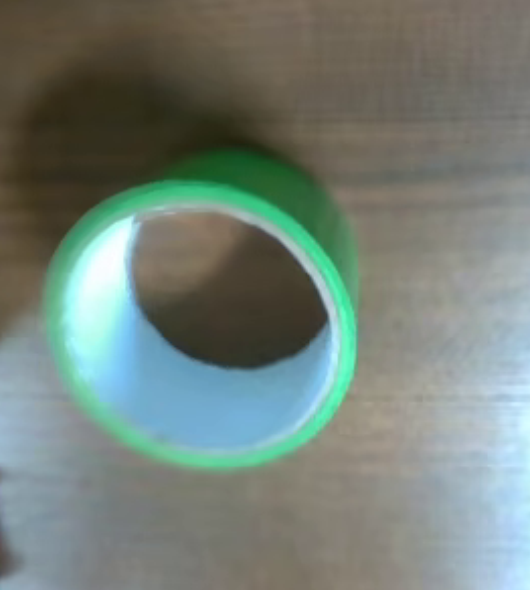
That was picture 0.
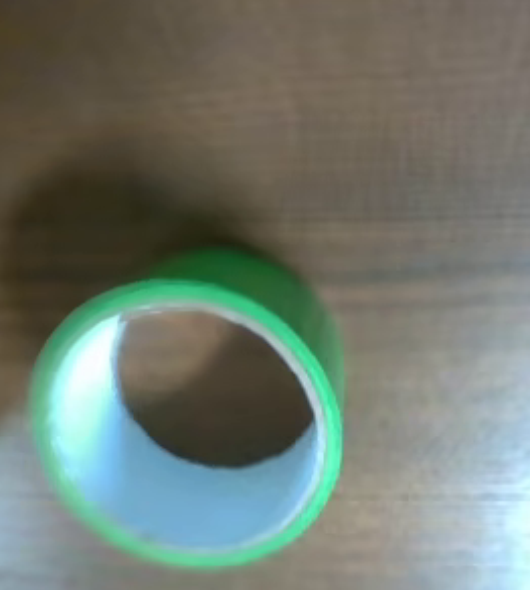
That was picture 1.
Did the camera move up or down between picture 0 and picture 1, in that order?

Up.

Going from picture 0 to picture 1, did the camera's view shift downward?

No.

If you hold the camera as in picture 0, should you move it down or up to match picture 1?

Up.

